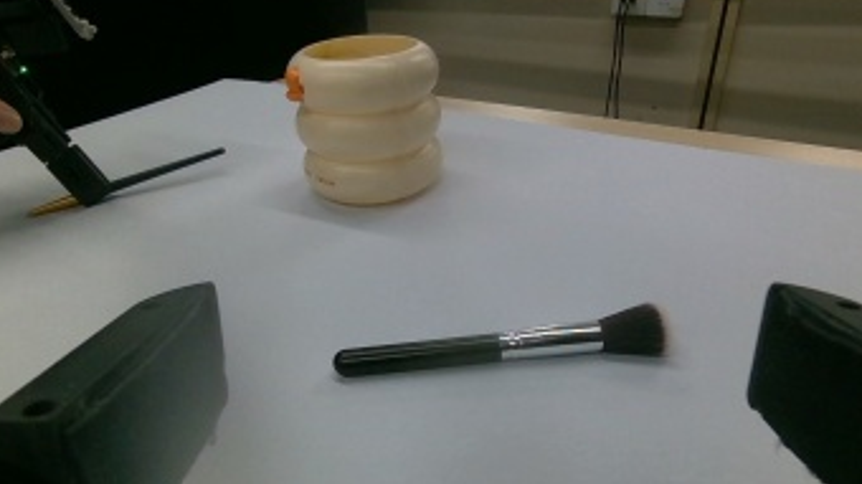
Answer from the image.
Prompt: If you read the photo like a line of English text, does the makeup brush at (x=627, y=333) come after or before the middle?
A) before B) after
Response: B

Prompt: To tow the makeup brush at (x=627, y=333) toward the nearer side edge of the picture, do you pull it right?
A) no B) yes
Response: B

